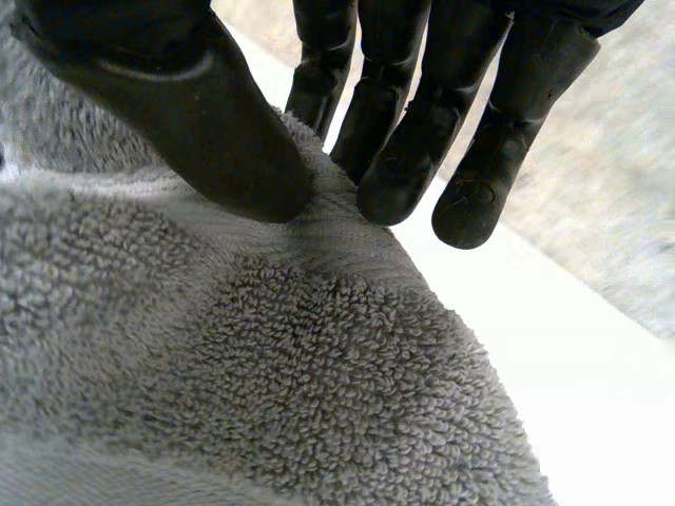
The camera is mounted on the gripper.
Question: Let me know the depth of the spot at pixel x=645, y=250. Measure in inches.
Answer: 21.4

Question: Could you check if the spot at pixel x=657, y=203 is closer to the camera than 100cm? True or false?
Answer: True.

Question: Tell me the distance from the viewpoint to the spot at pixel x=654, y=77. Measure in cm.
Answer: 50.2

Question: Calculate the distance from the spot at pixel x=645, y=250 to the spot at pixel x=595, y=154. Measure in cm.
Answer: 14.3

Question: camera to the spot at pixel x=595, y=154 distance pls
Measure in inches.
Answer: 21.7

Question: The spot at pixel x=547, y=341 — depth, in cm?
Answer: 48.0

